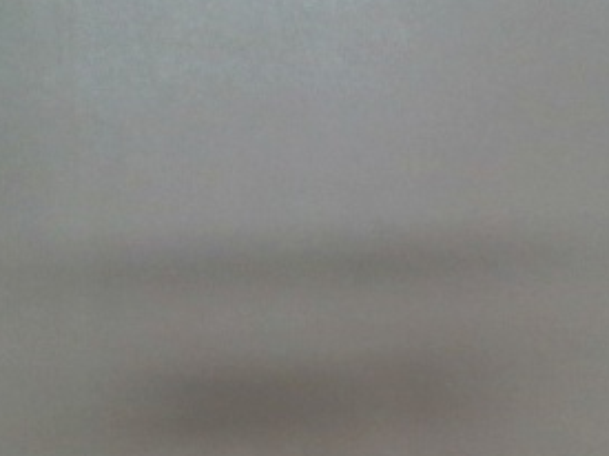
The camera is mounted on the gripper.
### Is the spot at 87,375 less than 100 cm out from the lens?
Yes.

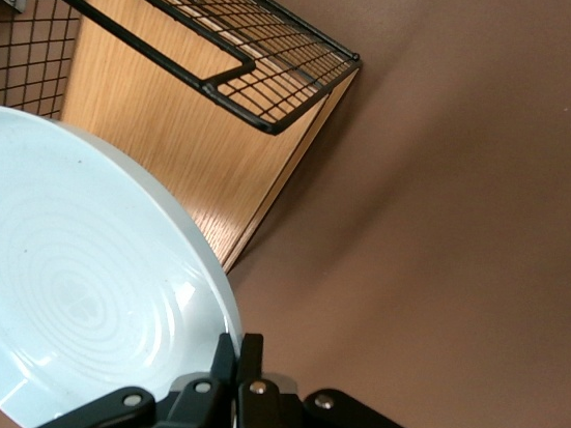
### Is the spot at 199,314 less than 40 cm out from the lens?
Yes.

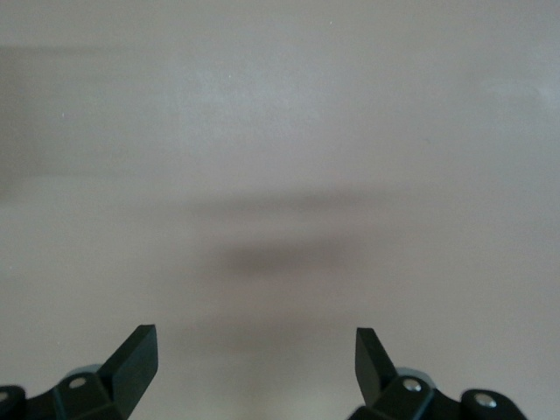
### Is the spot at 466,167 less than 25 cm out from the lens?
No.

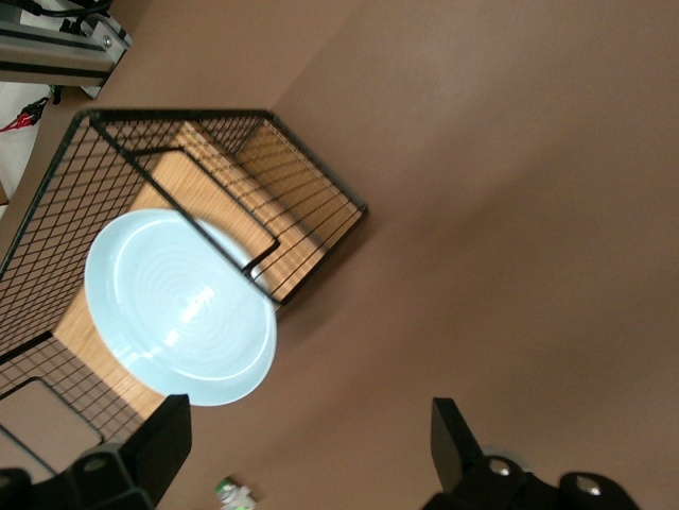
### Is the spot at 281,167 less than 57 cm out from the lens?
Yes.

